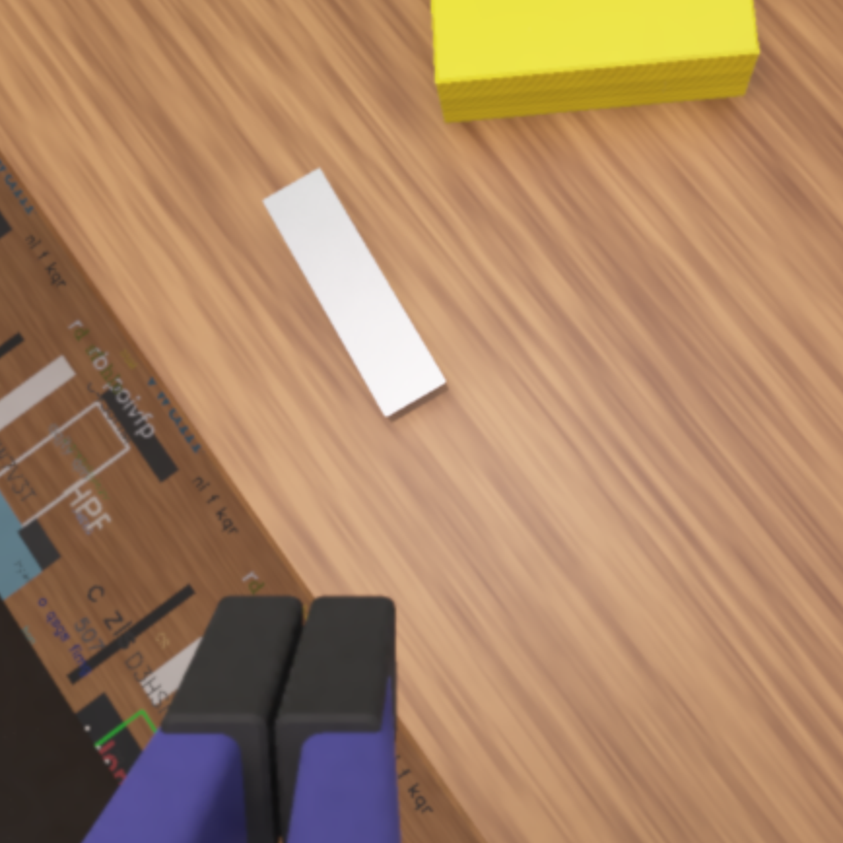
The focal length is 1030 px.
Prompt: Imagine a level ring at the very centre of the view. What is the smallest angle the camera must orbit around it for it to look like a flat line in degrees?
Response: 76

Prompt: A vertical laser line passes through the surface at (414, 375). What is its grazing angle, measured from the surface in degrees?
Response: 90

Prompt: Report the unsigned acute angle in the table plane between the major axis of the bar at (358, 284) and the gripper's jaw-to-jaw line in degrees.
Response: 60

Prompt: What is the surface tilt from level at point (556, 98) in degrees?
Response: 90

